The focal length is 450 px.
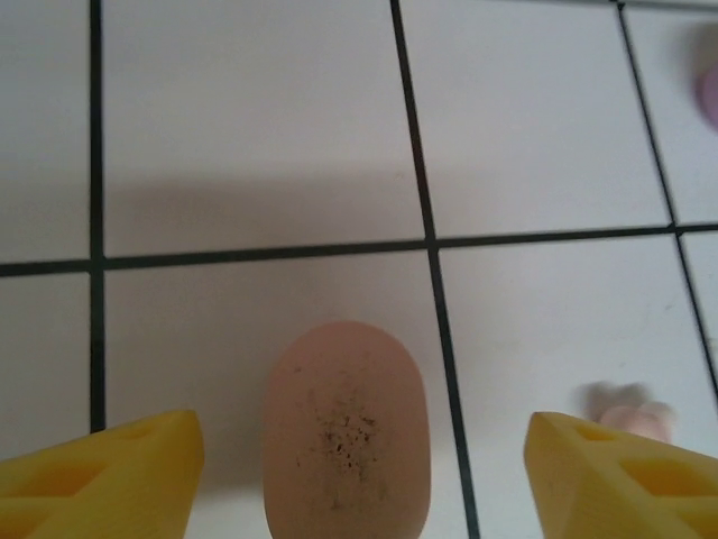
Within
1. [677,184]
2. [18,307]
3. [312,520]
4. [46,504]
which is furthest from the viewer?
[677,184]

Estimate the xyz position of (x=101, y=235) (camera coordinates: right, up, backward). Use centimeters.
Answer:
(-7.2, 1.0, -12.5)

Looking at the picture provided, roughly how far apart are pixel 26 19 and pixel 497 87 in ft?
0.507

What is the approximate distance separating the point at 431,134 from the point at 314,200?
0.159 feet

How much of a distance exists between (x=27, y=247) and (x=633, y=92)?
21.9 centimetres

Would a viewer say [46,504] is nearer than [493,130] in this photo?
Yes

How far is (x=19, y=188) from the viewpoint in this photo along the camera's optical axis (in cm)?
12.3

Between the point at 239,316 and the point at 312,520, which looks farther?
the point at 239,316

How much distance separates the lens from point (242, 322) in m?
0.128

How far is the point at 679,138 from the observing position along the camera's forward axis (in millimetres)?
177

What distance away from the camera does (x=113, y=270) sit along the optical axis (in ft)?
0.405

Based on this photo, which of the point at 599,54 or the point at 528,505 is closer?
the point at 528,505

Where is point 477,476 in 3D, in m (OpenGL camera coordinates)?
(0.036, -0.062, -0.133)

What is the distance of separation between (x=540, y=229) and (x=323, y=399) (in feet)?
0.325

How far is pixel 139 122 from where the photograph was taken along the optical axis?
0.437 feet

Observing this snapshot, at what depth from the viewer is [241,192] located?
5.34 inches

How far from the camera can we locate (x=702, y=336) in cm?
16.0

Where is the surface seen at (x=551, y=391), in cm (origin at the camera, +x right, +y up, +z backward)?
(6.3, -3.9, -14.3)

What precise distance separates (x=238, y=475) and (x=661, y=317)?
0.498ft

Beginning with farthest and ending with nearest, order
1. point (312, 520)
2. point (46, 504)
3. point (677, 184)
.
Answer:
point (677, 184)
point (312, 520)
point (46, 504)

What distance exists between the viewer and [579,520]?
71mm

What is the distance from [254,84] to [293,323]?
0.078 m

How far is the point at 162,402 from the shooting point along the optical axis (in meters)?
0.119
